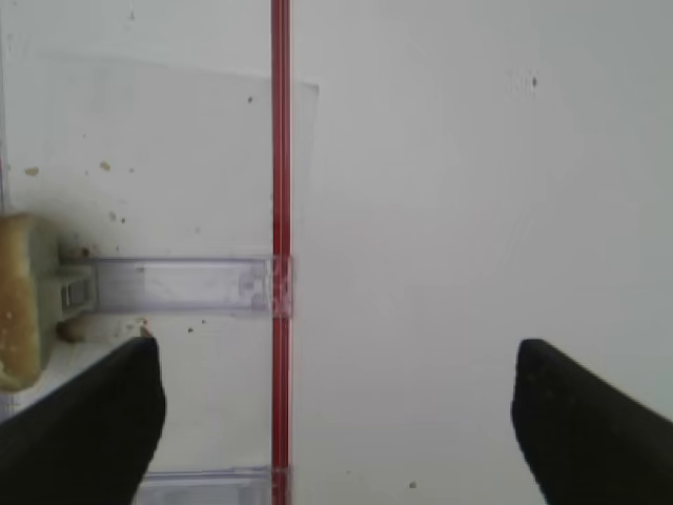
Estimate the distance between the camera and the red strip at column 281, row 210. around 31.1 cm
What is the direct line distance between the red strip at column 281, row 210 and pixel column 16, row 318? around 14.5 cm
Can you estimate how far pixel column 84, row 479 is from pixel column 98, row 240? around 24.3 cm
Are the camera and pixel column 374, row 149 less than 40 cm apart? yep
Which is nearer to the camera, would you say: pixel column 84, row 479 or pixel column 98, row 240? pixel column 84, row 479
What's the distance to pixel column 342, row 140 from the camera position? around 31.0 cm
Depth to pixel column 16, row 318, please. around 22.3 cm
